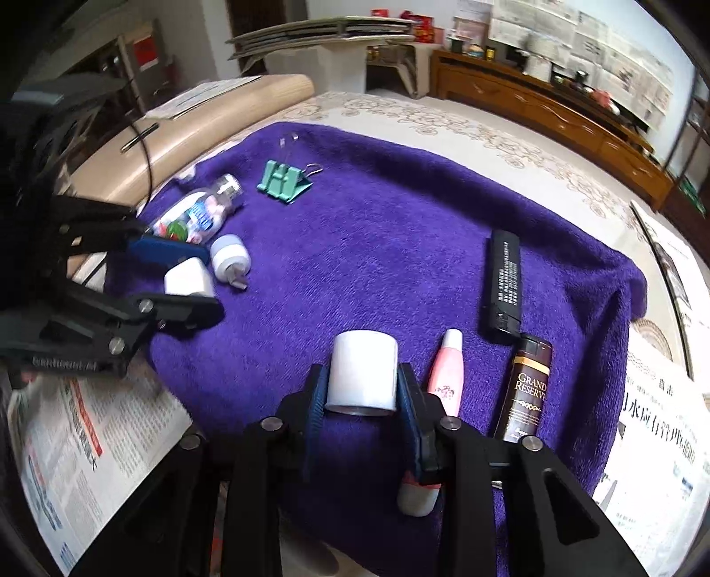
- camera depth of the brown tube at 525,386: 11.0cm
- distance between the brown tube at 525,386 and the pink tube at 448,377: 4.1cm
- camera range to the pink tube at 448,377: 11.4cm
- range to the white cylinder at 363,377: 10.1cm
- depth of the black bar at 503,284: 13.9cm
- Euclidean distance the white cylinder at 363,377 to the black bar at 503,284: 9.7cm
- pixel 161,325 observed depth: 11.2cm
